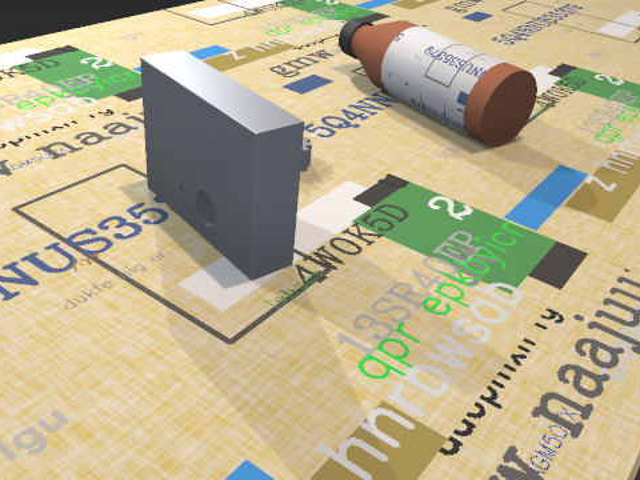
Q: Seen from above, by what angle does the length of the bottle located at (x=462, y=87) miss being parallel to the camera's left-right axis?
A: 54 degrees
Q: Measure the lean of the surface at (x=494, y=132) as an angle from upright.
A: 0 degrees
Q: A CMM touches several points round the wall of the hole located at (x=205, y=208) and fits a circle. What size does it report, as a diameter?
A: 1.8 centimeters
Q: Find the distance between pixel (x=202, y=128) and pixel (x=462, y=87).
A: 20.4 centimeters
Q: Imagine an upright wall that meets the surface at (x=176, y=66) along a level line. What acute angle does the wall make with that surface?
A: 90 degrees
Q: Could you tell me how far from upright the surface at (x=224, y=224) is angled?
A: 0 degrees
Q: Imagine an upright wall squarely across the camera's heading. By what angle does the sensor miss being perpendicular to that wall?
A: 57 degrees
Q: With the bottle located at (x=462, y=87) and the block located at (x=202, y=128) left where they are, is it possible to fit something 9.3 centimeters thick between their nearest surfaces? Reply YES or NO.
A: YES
